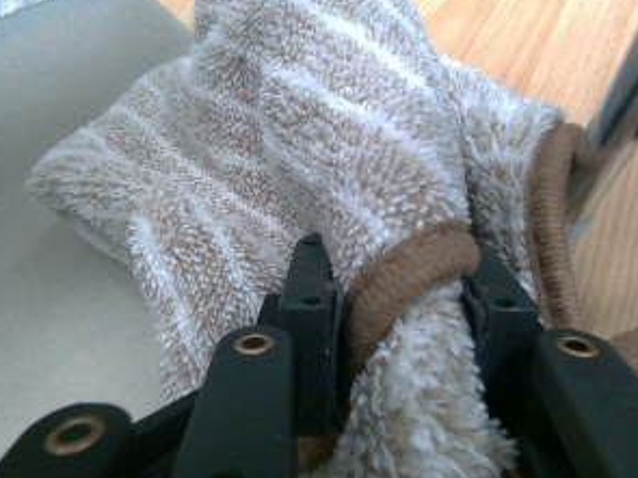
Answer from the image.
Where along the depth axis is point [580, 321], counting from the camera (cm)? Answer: 9.4 centimetres.
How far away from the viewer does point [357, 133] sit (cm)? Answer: 9.7 centimetres.
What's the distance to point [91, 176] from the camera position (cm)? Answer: 13.8 centimetres.
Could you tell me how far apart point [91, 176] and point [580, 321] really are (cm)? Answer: 13.2 centimetres.
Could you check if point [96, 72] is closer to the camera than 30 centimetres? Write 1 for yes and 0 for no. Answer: 1
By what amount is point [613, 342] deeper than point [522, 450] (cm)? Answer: 2.5 centimetres.
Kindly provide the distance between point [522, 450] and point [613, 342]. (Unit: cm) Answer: 4.1 centimetres.
